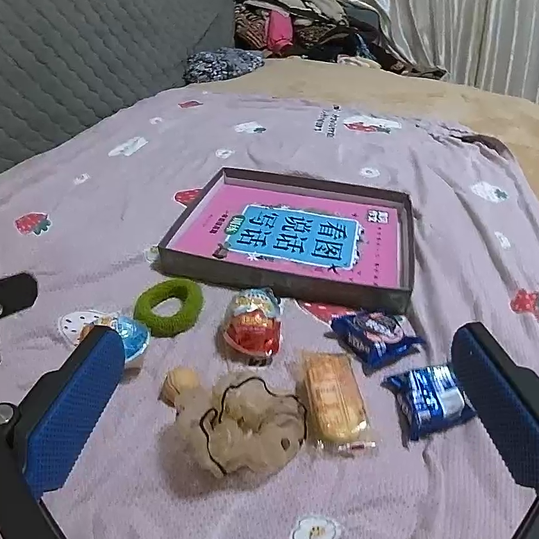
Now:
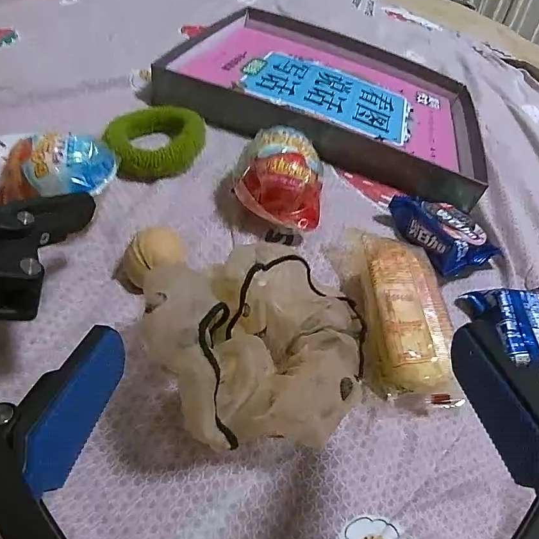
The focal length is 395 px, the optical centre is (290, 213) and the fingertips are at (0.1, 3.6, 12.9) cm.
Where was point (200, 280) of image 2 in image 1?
[205, 396]
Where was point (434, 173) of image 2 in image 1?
[372, 289]
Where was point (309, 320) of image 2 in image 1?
[268, 410]
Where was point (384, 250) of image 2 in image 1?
[316, 361]
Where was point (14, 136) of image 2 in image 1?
[75, 314]
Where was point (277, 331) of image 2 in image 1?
[250, 417]
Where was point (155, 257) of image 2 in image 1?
[181, 385]
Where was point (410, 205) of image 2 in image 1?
[346, 323]
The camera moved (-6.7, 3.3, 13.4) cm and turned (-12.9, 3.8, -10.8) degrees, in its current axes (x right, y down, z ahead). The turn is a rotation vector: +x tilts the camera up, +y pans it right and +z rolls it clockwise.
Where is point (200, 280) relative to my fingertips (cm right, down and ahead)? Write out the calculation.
In image 1: (205, 396)
Lens distortion: too large to triangulate
Depth ~ 13.0 cm
Right of the camera = (x - centre x) * depth / focal length = (200 - 290) * 13.0 / 395 = -3.0 cm
Down from the camera = (y - centre y) * depth / focal length = (280 - 213) * 13.0 / 395 = 2.2 cm
From the fingertips = (right, down, depth) - fingertips = (-3.0, 2.2, 13.0) - (0.1, 3.6, 12.9) = (-3.1, -1.4, 0.1) cm
Between the fingers? maybe
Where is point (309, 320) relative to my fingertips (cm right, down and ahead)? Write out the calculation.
In image 1: (268, 410)
Lens distortion: too large to triangulate
Depth ~ 16.1 cm
Right of the camera = (x - centre x) * depth / focal length = (309 - 290) * 16.1 / 395 = 0.8 cm
Down from the camera = (y - centre y) * depth / focal length = (320 - 213) * 16.1 / 395 = 4.4 cm
From the fingertips = (right, down, depth) - fingertips = (0.8, 4.4, 16.1) - (0.1, 3.6, 12.9) = (0.7, 0.8, 3.2) cm
Between the fingers? no
